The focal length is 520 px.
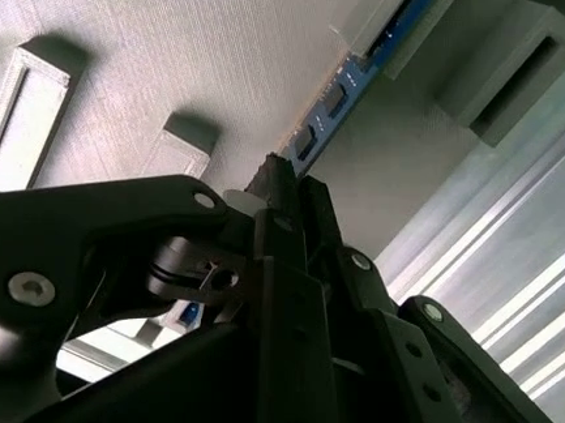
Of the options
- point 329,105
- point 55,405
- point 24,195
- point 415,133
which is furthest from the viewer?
point 415,133

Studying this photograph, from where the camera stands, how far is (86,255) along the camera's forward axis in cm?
8.6

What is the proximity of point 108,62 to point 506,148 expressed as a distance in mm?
134

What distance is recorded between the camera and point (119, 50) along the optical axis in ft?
0.513

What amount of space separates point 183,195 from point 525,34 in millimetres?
95

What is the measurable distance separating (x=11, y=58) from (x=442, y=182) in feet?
0.480

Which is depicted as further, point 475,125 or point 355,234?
point 355,234

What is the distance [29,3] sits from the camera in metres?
0.149

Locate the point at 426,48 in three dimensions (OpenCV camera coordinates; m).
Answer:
(0.043, -0.049, 0.159)

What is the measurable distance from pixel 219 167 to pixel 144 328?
3.48 inches

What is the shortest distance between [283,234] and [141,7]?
0.084m

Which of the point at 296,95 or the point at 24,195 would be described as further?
the point at 296,95

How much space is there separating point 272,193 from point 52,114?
74mm

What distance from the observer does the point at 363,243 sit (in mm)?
193

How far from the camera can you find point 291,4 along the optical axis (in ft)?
0.498

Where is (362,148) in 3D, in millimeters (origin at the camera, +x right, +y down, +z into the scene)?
(26, -21, 174)

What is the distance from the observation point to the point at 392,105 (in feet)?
0.549

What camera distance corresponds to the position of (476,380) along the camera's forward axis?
4.24 inches

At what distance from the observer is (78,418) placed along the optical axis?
6.1 cm

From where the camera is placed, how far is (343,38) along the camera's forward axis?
0.473 ft

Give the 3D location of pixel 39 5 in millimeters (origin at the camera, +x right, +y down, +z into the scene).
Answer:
(-71, -61, 149)

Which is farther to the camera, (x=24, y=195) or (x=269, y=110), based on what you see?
(x=269, y=110)

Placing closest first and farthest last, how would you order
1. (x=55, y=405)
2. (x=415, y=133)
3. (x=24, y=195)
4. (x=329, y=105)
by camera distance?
1. (x=55, y=405)
2. (x=24, y=195)
3. (x=329, y=105)
4. (x=415, y=133)
